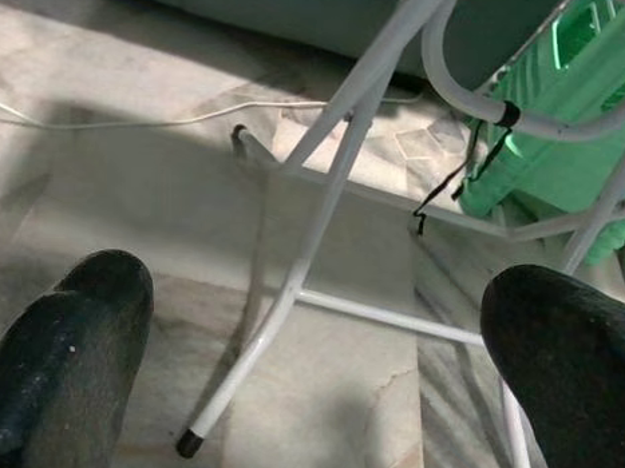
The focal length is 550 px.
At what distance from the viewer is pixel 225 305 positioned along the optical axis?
2.841 feet

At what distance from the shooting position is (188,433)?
2.327ft

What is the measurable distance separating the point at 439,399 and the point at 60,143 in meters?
0.781

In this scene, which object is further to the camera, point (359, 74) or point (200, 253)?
point (200, 253)

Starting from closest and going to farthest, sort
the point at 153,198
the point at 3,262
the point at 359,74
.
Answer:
the point at 359,74 < the point at 3,262 < the point at 153,198

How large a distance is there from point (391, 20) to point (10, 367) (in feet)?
1.598

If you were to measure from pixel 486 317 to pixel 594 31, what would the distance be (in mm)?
1229

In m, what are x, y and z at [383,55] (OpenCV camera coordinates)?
(0.065, -0.162, 0.501)

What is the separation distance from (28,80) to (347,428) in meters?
0.838

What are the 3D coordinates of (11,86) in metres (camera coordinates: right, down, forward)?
(-0.552, -0.271, 0.965)

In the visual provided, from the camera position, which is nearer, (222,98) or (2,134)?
(2,134)

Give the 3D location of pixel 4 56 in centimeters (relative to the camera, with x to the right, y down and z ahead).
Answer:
(-58.3, -33.6, 99.6)

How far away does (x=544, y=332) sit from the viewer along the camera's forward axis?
8.6 cm

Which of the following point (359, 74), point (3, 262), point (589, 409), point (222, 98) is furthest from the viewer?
point (222, 98)

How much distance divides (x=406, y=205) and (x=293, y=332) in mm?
300

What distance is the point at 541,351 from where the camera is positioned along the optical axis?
0.282ft

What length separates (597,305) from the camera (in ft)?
0.269

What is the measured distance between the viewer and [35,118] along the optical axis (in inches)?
37.23

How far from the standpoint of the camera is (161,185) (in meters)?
0.954

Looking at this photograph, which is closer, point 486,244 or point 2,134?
point 2,134

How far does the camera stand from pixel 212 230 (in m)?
0.935

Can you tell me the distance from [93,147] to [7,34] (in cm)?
32.5

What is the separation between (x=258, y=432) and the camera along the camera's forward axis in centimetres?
77.2
